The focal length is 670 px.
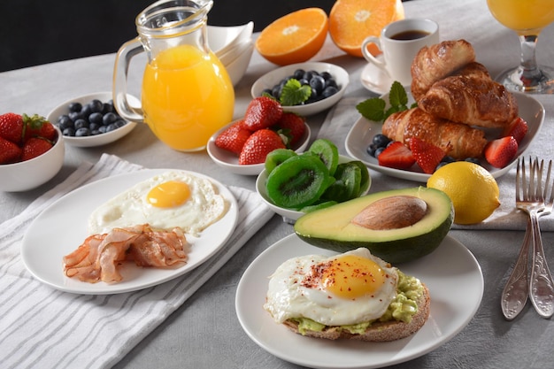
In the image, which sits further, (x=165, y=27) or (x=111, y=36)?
(x=111, y=36)

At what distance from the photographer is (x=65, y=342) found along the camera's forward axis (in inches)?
58.8

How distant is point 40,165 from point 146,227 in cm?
58

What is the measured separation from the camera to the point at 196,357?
1402 millimetres

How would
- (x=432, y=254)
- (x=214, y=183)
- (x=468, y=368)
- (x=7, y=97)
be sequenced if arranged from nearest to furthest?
(x=468, y=368) → (x=432, y=254) → (x=214, y=183) → (x=7, y=97)

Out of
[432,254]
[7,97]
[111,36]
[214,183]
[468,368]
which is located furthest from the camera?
[111,36]

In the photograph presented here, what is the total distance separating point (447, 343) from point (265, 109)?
1024 mm

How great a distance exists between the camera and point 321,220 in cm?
153

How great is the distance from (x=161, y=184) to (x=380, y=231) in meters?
0.77

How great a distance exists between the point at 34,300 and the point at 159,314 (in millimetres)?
352

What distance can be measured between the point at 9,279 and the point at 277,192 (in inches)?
28.8

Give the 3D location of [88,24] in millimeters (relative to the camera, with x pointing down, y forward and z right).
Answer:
(-1161, 4848, -1363)

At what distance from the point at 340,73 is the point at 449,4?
848mm

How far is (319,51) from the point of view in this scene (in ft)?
9.32

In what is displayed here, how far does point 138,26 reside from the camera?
2.07 meters

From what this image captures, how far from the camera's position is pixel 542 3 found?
2.05 meters

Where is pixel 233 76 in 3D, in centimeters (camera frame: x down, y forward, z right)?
(-41, 256, -17)

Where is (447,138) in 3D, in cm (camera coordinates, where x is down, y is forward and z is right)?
(-13, 189, 48)

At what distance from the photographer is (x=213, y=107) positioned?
219 centimetres

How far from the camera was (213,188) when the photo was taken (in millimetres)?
1945

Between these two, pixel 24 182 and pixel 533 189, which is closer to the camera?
pixel 533 189

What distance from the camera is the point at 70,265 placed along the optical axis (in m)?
1.68

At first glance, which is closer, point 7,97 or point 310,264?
point 310,264
